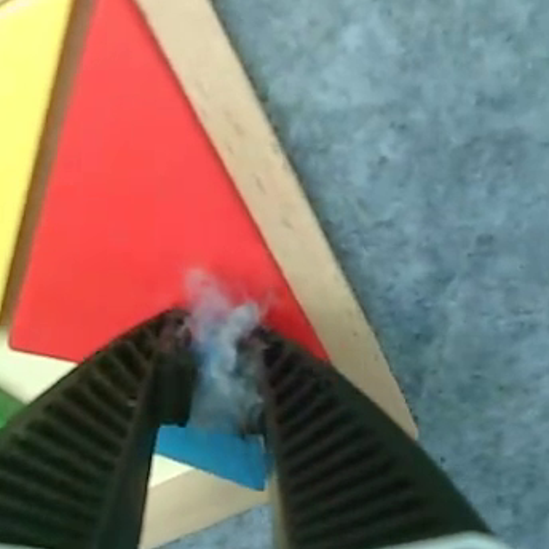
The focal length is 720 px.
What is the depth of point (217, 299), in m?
0.123
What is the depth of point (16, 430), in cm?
9.2
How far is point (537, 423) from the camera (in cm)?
16.0
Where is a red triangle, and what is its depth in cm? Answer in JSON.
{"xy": [142, 209], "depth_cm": 11.9}
